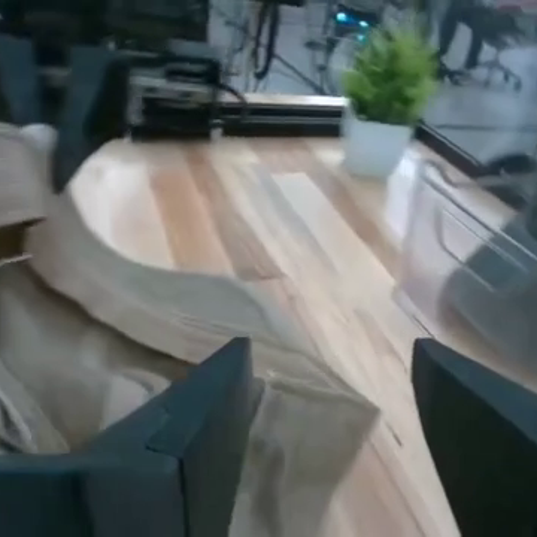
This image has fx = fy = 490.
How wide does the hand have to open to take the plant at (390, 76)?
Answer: 0.090 m
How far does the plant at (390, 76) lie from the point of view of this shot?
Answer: 0.495 m
